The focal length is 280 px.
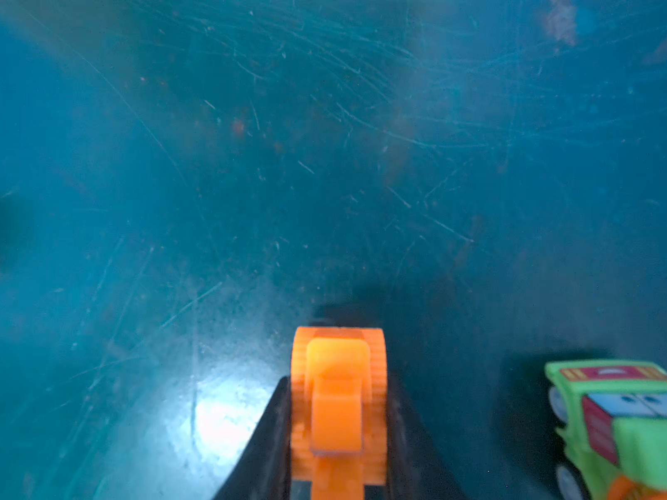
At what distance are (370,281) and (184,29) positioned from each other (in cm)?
13.8

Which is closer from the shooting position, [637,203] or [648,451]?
[648,451]

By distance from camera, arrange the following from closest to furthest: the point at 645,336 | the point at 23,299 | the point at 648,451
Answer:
1. the point at 648,451
2. the point at 645,336
3. the point at 23,299

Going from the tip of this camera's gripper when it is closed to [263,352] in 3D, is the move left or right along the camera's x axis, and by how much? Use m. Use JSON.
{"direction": "left", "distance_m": 0.024}

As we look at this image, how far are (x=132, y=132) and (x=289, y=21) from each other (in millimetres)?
85

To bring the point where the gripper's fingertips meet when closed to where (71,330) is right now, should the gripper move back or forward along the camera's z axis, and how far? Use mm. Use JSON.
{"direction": "forward", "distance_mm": 19}

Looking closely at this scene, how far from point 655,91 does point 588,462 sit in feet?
0.40

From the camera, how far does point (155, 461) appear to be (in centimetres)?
10.9

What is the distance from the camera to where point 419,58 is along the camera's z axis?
4.38 inches

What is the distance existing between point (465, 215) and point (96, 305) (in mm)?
152

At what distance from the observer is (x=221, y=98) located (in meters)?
0.12

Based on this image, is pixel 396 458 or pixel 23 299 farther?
pixel 23 299

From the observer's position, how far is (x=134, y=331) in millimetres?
114

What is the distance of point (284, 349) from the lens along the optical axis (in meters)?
0.11

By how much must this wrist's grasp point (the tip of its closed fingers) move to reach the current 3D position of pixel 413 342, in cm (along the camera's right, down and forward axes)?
(3.1, -1.3, 0.6)

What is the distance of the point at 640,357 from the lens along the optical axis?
3.79 inches

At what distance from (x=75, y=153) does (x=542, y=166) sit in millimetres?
197

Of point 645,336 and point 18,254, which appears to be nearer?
point 645,336

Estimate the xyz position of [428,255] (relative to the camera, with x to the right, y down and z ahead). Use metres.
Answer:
(0.035, 0.001, 0.105)

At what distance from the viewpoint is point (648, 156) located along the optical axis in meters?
0.10

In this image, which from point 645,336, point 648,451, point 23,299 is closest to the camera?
point 648,451

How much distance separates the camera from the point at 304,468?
8.1 centimetres

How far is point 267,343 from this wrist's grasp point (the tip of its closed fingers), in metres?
0.03

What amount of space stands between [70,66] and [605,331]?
247 millimetres

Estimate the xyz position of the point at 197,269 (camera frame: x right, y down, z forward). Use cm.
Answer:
(-5.5, 0.7, 11.4)

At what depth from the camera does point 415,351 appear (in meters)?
0.10

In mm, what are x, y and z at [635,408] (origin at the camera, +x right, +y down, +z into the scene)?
(77, 38, 77)
